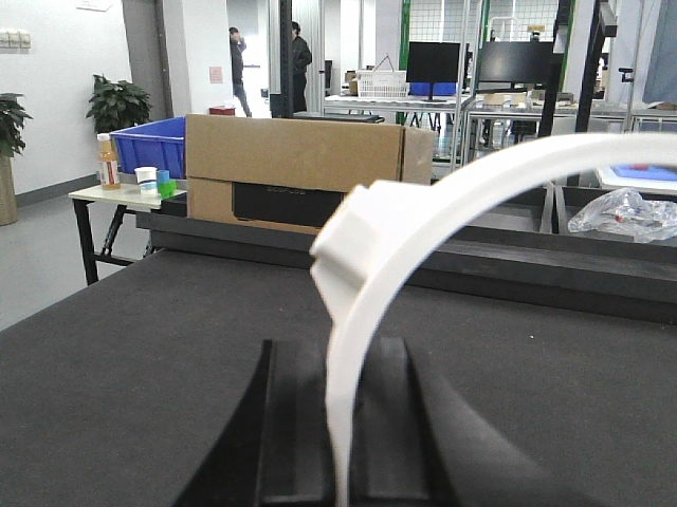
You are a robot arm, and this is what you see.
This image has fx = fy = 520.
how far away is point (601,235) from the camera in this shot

57.5 inches

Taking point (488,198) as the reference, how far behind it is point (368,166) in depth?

34.4 inches

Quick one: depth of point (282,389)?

3.7 inches

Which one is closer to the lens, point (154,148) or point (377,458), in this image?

Point (377,458)

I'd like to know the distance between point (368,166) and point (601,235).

33.0 inches

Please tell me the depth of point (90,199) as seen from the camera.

70.2 inches

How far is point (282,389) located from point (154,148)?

71.1 inches

